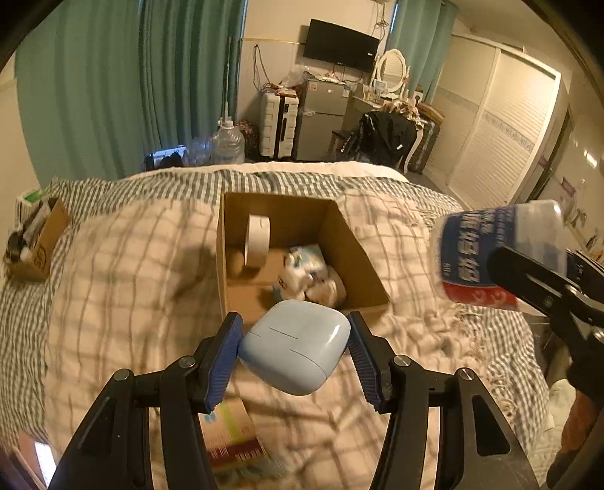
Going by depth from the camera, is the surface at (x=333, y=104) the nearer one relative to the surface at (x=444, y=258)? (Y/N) N
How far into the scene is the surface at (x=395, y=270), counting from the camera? Roughly 16.5 inches
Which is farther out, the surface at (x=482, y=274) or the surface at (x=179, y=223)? The surface at (x=179, y=223)
